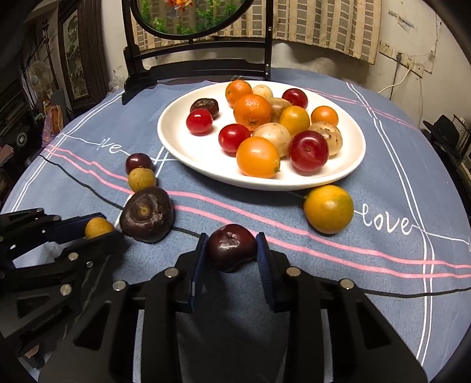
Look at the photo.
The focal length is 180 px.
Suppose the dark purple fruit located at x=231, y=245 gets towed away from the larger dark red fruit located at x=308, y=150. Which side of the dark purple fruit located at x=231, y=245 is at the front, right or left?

Left

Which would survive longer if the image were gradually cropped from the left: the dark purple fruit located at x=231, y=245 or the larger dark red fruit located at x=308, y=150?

The larger dark red fruit

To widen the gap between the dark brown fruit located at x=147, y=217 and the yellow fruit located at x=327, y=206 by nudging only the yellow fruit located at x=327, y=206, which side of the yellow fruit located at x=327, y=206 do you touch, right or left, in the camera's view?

Left

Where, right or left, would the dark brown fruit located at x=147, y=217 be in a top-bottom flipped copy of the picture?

Left

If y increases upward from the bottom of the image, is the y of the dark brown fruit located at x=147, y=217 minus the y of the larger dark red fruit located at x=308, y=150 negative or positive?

Negative

